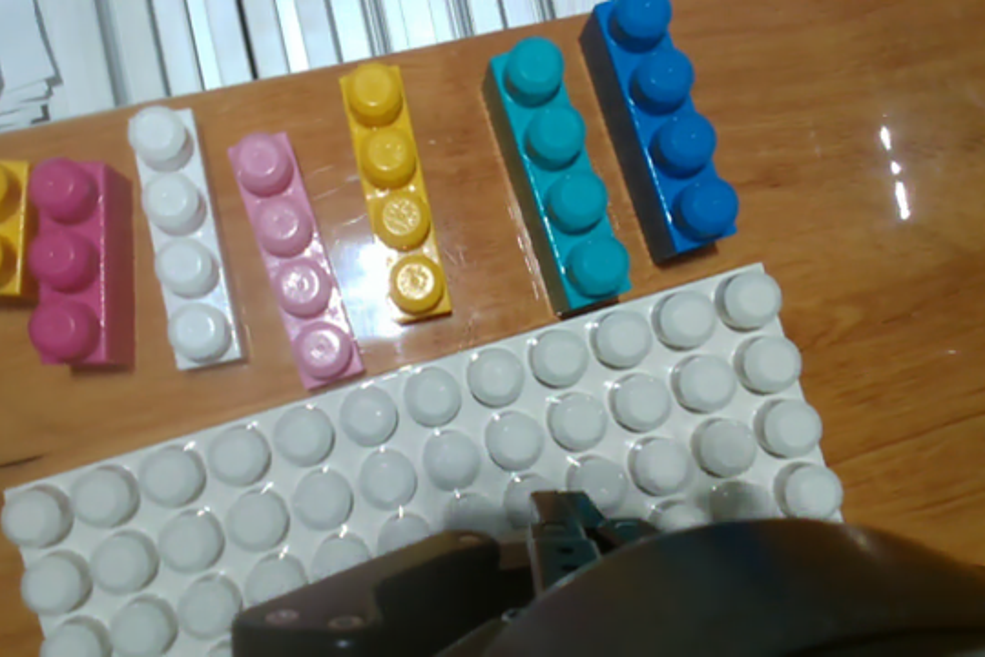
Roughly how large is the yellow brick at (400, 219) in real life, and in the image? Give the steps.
True size ~ 12.5 cm
Opposite edges: (366, 64), (423, 318)
Size in pixels = sqrt((423 - 366)**2 + (318 - 64)**2) = 260 px
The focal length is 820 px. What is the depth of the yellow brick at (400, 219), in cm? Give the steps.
Depth = focal length * true size / size in pixels = 820 * 12.5 / 260 = 39.4 cm
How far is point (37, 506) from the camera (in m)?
0.376
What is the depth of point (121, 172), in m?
0.426
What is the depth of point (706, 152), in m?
0.381
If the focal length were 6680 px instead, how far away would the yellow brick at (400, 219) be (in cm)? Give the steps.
Depth = focal length * true size / size in pixels = 6680 * 12.5 / 260 = 321.2 cm
